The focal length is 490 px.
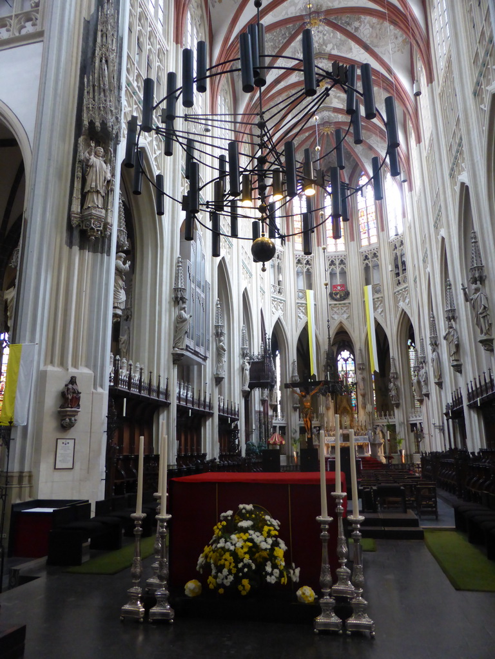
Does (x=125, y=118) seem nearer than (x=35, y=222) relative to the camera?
No

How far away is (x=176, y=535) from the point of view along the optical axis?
4.38m

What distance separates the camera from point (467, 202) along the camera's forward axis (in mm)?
16203

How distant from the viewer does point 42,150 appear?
959 cm

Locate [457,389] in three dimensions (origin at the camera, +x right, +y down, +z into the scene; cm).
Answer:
(766, 218, 1800)

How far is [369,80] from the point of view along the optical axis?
5.81m

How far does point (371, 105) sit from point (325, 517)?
172 inches

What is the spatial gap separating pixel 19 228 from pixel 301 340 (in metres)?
24.0

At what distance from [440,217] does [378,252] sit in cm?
1237

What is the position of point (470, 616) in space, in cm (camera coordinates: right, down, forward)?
(181, 234, 402)

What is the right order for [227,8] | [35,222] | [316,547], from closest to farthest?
[316,547] → [35,222] → [227,8]

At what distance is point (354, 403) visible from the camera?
32312 mm

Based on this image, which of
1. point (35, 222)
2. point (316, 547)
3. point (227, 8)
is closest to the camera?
point (316, 547)

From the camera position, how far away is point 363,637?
138 inches

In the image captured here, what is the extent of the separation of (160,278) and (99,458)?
249 inches

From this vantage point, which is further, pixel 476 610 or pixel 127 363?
pixel 127 363

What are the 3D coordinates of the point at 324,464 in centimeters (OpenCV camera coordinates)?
(59, 104, 379)

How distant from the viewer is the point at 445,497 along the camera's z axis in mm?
14031

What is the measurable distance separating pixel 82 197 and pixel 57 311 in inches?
93.2

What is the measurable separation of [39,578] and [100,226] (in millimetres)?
6352

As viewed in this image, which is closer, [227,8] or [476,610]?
[476,610]

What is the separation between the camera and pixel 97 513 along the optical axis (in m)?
8.30

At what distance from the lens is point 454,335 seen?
16.5m
